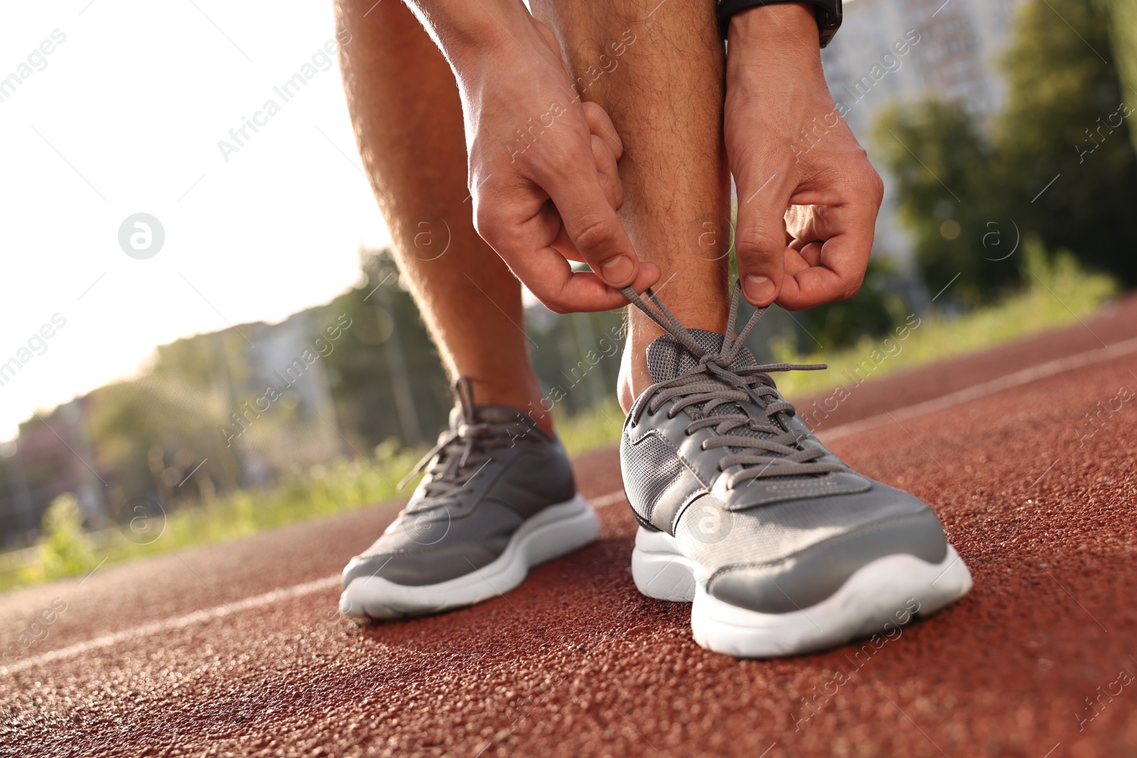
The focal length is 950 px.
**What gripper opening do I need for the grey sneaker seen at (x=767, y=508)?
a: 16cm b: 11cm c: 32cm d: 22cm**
b

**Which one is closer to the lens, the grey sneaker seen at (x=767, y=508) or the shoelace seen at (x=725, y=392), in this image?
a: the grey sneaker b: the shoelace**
a

